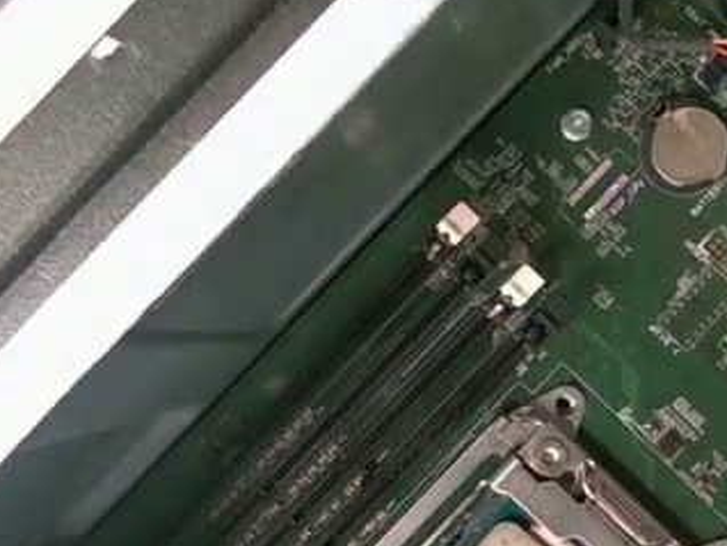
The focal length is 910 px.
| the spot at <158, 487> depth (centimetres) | 22.8 |
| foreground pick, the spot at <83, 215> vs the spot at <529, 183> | spot at <83, 215> |
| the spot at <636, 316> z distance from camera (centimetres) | 22.1 |
